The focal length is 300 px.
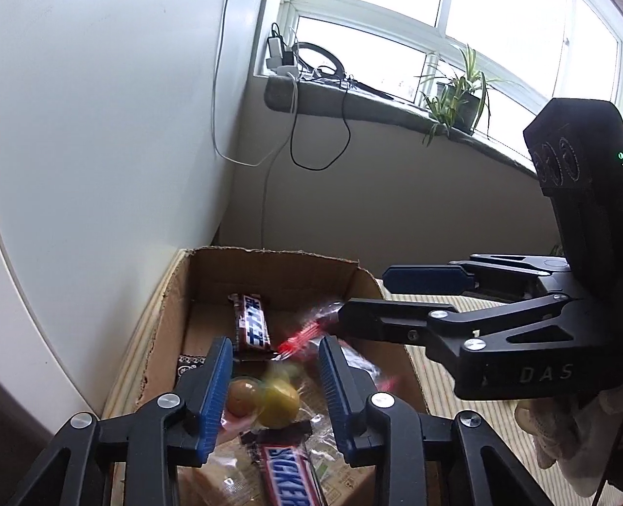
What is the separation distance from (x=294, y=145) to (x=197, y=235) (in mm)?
327

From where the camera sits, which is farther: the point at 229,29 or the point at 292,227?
the point at 292,227

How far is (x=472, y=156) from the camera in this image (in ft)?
2.18

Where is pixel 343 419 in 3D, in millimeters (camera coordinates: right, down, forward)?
(10, 45, 73)

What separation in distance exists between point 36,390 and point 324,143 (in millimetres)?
665

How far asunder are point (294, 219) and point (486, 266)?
2.009 ft

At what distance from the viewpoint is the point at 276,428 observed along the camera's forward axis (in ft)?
0.45

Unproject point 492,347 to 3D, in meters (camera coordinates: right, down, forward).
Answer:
(0.056, 0.028, 0.076)

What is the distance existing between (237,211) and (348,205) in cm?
27.5

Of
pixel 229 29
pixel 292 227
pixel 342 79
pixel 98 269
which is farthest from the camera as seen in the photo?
pixel 342 79

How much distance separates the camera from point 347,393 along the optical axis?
0.264 ft

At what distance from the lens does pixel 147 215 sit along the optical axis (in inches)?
9.23

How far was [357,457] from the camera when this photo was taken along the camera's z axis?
2.54 inches

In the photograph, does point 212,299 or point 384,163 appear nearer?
point 212,299

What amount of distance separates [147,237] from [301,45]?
3.755ft

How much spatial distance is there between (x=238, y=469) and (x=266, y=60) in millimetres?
789

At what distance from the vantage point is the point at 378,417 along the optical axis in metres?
0.07

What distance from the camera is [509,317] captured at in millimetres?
90

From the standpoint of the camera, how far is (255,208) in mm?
724

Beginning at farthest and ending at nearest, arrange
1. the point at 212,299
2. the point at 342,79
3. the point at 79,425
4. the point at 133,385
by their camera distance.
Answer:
the point at 342,79 → the point at 212,299 → the point at 133,385 → the point at 79,425

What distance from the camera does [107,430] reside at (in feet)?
0.19

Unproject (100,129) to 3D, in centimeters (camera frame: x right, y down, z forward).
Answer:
(-12.0, -7.5, 13.2)

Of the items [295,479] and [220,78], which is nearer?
[295,479]
